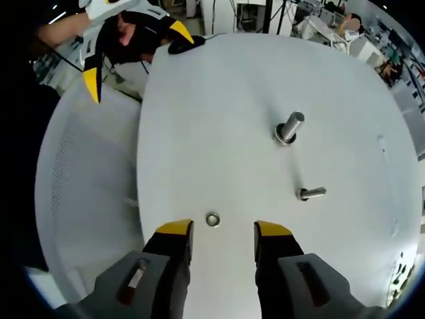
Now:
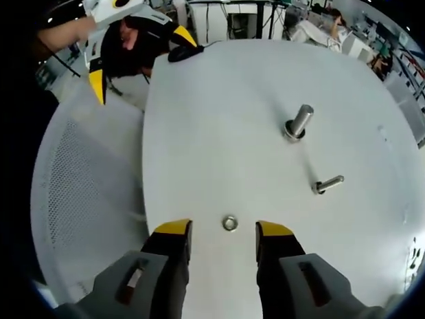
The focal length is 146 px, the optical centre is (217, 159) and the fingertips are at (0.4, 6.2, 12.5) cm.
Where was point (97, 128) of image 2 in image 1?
[96, 119]
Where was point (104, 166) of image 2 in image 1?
[102, 155]
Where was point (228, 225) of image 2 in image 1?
[211, 221]
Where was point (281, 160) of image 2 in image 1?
[268, 164]
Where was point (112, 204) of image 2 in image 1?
[109, 192]
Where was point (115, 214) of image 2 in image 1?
[112, 201]
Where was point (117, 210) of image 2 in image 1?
[114, 197]
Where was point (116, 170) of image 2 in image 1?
[113, 160]
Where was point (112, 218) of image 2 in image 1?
[108, 205]
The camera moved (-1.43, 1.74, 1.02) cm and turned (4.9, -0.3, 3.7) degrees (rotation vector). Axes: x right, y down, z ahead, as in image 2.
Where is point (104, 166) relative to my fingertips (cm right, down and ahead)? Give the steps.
Match in image 1: (102, 155)
Lens distortion: too large to triangulate
Depth by eye ≈ 17.9 cm
Right of the camera ≈ -17.9 cm
Down from the camera ≈ 1.1 cm
Offset = (right, down, depth) - fingertips = (-17.9, 1.1, 17.9) - (0.4, 6.2, 12.5) = (-18.3, -5.1, 5.4) cm
Between the fingers? no
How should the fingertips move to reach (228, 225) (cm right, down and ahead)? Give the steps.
Match in image 1: (211, 221)
Lens distortion: small
Without the rotation = (211, 221) rotated by (-4.9, 0.3, -3.7) degrees = (216, 237)
Disparity in x = 216 - 228 = -12 px
Pixels from centre = 216 - 217 = -1 px
Depth = (focal length × move right - pixels from centre × move ahead) / disparity = (146 × (-1.43) - (-1) × 1.02) / (-12) = (-208.78 - (-1.02)) / (-12) = -207.76 / (-12) = 17.3 cm
Right of the camera ≈ 1.4 cm
Down from the camera ≈ 8.4 cm
Offset = (right, down, depth) - fingertips = (1.4, 8.4, 17.3) - (0.4, 6.2, 12.5) = (1.0, 2.2, 4.8) cm
Between the fingers? no
